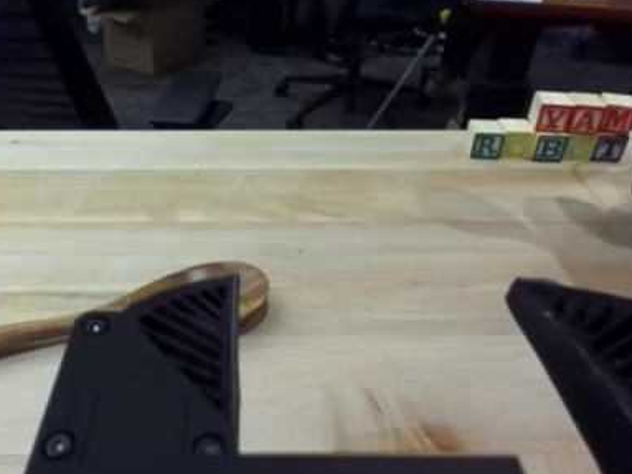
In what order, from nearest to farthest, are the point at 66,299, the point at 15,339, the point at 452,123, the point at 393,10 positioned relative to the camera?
the point at 15,339 → the point at 66,299 → the point at 393,10 → the point at 452,123

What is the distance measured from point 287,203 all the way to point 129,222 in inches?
5.59

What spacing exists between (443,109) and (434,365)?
255.0 cm

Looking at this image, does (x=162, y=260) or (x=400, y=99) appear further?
(x=400, y=99)

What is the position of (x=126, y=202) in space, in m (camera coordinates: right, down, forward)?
(-0.171, -0.031, 0.526)

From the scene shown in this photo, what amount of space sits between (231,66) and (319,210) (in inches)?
113.06

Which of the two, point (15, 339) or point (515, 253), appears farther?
point (515, 253)

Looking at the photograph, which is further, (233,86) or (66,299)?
(233,86)

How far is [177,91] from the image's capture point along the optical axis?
123.5 centimetres

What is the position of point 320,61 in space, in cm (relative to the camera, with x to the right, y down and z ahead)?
(2.0, -94.2, 327.4)

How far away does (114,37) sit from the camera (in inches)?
121.01

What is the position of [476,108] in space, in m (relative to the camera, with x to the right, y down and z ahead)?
(0.436, -0.356, 1.735)

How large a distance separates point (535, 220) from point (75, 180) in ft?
1.377

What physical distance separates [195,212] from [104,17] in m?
2.724

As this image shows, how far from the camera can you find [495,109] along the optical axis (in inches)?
67.97

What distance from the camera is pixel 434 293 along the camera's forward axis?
1.507 feet

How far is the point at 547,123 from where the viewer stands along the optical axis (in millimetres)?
617

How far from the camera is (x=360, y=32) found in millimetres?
2438

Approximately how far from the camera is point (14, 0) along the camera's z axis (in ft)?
2.590

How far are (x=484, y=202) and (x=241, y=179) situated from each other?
224 millimetres

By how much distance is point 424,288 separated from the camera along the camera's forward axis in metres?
0.462

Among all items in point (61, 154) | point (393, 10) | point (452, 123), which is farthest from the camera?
point (452, 123)

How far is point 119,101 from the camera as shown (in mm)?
2815
